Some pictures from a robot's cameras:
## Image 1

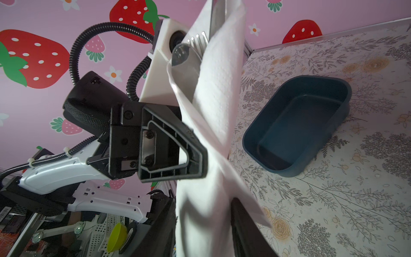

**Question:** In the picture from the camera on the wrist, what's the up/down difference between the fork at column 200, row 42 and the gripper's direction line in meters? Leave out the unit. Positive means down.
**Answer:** -0.090

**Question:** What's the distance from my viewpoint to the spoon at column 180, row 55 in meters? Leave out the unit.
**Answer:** 0.100

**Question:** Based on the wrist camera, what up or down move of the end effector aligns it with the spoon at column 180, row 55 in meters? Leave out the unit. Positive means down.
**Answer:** -0.083

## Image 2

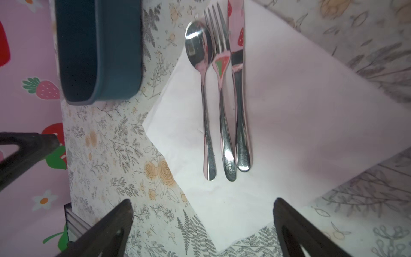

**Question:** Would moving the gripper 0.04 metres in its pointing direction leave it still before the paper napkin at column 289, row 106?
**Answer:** yes

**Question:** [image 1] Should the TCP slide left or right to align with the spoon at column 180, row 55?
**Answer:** left

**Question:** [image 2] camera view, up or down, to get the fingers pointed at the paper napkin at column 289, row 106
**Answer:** up

